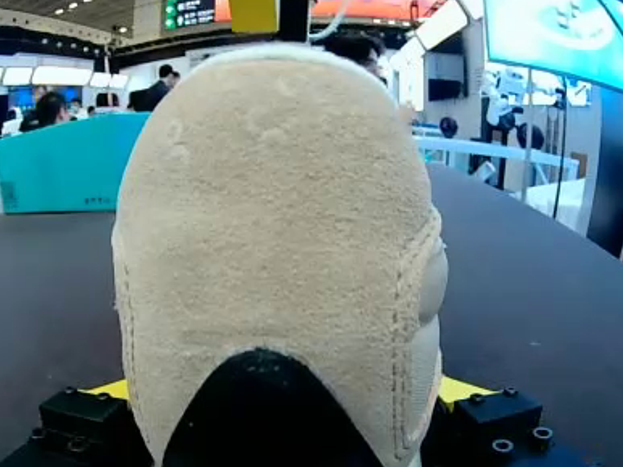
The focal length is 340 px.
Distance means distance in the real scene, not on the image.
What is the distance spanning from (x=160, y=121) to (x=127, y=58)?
8408mm

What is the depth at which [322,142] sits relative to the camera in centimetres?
5.5

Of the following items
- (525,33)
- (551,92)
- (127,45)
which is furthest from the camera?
(127,45)

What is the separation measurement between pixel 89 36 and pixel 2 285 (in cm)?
836.1

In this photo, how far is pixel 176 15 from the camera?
5.634m

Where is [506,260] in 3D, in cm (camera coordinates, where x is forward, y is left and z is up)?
(28.7, -18.7, -2.4)

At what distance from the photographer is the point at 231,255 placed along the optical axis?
5.5 cm

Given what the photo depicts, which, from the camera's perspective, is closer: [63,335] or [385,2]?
[63,335]

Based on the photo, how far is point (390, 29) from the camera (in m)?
5.911

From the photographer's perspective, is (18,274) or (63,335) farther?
(18,274)

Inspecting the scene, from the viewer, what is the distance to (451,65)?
5117 millimetres

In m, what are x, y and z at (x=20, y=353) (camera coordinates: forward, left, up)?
(0.136, 0.171, -0.070)

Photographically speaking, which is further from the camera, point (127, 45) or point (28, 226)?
point (127, 45)

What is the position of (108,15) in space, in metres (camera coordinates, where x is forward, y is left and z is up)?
(5.244, 4.260, 4.778)

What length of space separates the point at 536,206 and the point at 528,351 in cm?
192.1

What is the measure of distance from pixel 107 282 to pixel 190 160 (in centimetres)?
22.9

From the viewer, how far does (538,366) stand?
147 millimetres

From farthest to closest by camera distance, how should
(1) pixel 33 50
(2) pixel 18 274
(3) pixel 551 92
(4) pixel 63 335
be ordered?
(1) pixel 33 50, (3) pixel 551 92, (2) pixel 18 274, (4) pixel 63 335

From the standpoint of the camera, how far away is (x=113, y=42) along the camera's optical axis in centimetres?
598.7

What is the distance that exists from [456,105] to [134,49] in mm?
6824

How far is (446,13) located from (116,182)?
20.107 ft

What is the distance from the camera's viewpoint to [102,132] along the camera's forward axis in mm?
389

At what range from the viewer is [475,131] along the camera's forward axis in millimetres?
4879
